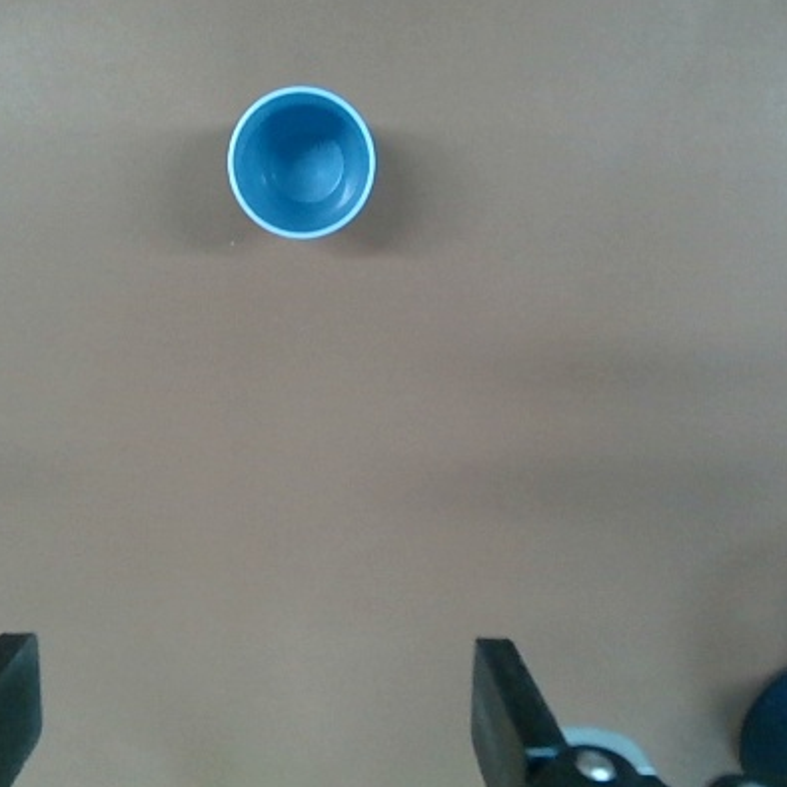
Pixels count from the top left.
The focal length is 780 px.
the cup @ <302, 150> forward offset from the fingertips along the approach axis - 364 millimeters
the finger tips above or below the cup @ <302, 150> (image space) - below
